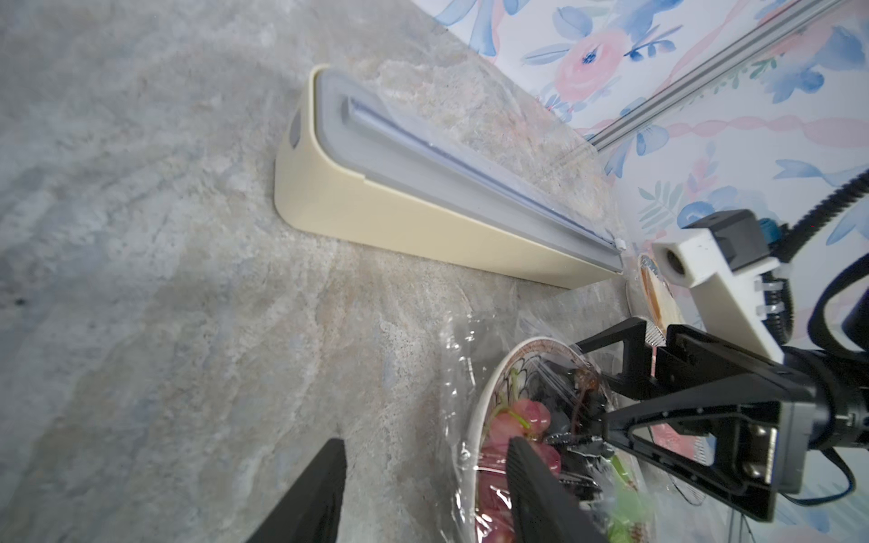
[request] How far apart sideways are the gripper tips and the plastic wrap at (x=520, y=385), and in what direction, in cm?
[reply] My estimate is 6.2 centimetres to the right.
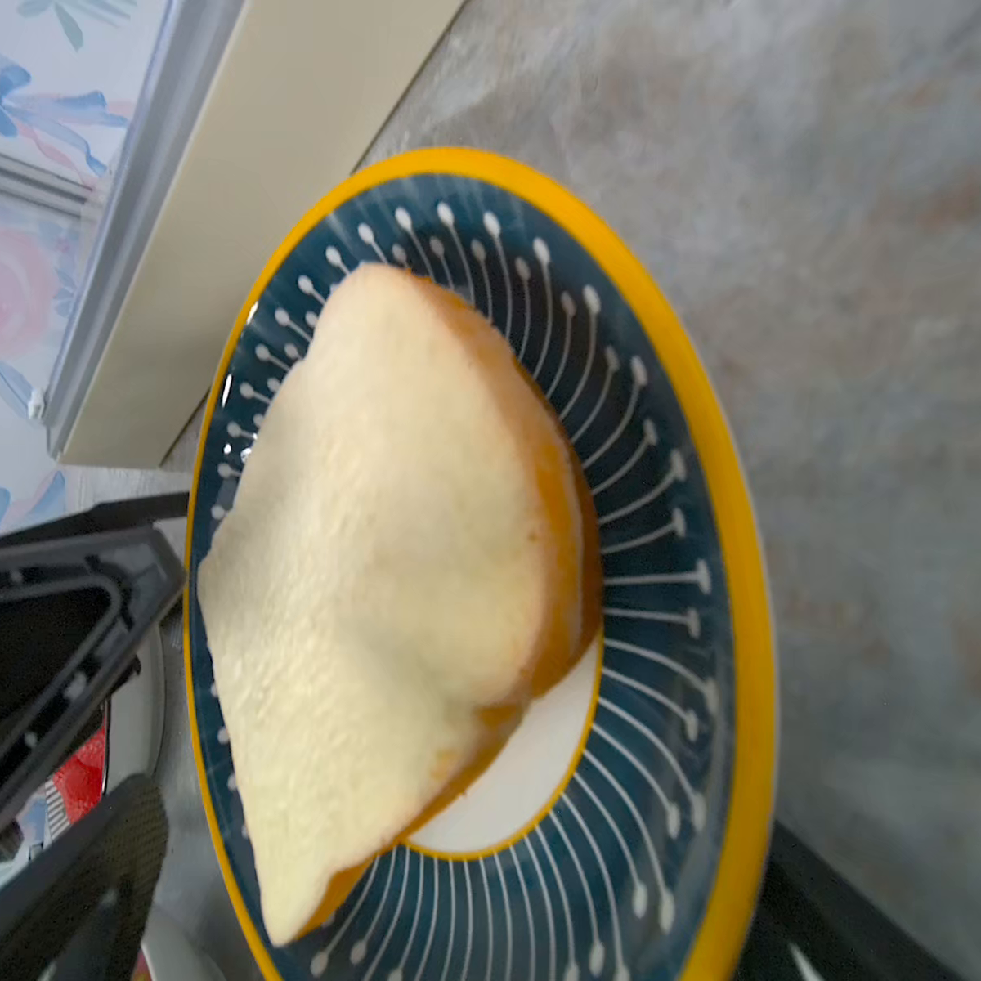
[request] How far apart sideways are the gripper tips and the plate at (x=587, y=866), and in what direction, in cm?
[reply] My estimate is 2.7 centimetres to the right.
